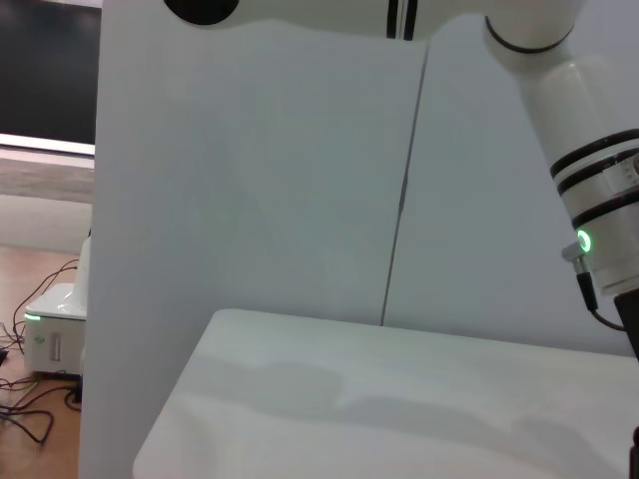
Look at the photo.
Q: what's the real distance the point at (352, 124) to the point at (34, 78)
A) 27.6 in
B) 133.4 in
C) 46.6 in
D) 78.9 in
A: B
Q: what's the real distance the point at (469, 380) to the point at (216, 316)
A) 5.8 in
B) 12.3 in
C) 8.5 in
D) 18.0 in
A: B
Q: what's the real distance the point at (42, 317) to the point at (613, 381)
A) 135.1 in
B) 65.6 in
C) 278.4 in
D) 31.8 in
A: B
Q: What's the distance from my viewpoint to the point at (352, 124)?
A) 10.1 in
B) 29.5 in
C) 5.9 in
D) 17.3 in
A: B
